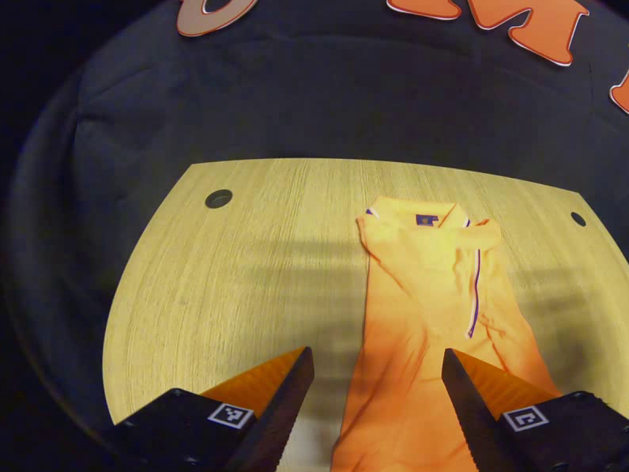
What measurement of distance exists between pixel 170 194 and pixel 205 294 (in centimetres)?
33.0

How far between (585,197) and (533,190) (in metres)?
0.250

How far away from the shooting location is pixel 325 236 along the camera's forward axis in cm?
39.8

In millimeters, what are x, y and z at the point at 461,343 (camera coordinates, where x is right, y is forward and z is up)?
(175, 247, -153)

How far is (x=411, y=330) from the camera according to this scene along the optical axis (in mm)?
269

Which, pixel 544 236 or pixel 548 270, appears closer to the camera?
pixel 548 270

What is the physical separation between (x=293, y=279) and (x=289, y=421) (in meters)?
0.258

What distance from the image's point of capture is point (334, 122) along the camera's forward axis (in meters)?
0.486

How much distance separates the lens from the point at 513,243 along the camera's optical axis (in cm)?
36.2

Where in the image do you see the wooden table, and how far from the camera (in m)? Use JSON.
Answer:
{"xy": [230, 277], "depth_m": 0.355}

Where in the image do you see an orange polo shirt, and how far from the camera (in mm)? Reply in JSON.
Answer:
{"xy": [419, 332], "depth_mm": 266}

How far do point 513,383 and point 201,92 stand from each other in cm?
68.3

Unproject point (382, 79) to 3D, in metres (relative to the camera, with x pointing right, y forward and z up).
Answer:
(0.100, 0.376, 0.334)

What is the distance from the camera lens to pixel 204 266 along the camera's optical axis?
373mm

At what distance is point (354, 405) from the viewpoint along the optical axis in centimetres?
21.5

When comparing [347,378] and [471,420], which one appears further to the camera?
[347,378]

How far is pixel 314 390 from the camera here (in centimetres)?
23.8

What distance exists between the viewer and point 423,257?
34.0 cm

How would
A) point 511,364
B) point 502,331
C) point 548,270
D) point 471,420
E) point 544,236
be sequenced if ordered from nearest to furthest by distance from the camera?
point 471,420
point 511,364
point 502,331
point 548,270
point 544,236
